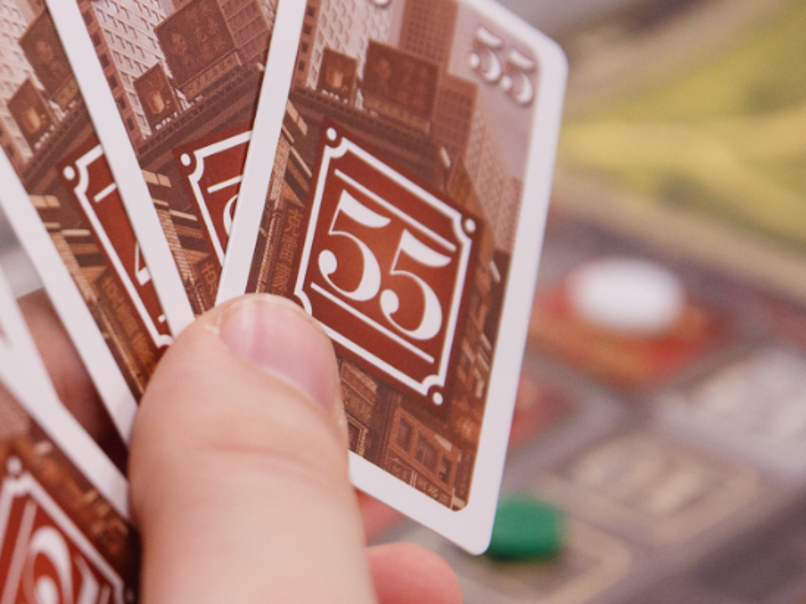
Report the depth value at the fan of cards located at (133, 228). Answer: 0.370 m.
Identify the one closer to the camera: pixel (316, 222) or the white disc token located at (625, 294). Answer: Pixel (316, 222).
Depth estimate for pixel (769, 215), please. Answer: 0.577 m.
